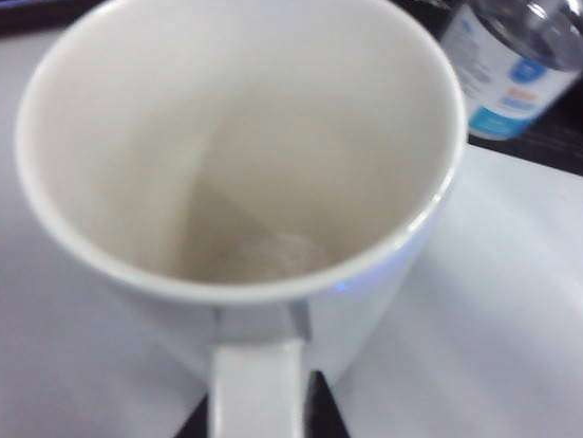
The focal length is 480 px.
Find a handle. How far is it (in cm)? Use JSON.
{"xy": [258, 390], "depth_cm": 7.4}
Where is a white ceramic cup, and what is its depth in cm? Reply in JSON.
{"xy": [161, 165], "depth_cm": 13.3}
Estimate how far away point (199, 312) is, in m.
0.071
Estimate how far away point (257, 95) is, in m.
0.136
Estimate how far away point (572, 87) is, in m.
0.371
